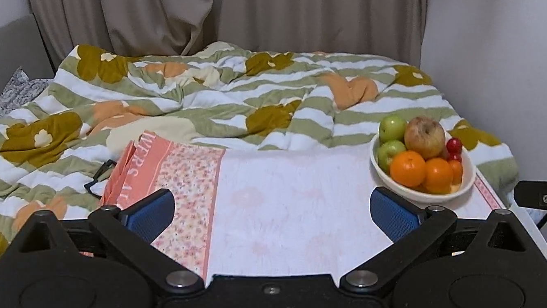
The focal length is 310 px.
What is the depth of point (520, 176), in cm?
79.4
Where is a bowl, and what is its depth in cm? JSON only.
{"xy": [470, 176], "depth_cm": 43.6}
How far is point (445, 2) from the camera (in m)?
1.172
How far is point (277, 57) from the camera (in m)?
1.430
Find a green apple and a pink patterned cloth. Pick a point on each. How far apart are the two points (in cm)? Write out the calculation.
Green apple: at (393, 147), depth ≈ 47.3 cm
Pink patterned cloth: at (150, 164), depth ≈ 52.8 cm
Gap across the image ≈ 42.3 cm
Depth gap = 52.8 - 47.3 = 5.5 cm
Straight-line distance = √(gap across the image² + depth gap²) = √(42.3² + 5.5²) = 42.7 cm
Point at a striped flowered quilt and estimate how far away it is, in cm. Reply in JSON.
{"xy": [225, 95], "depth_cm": 106.3}
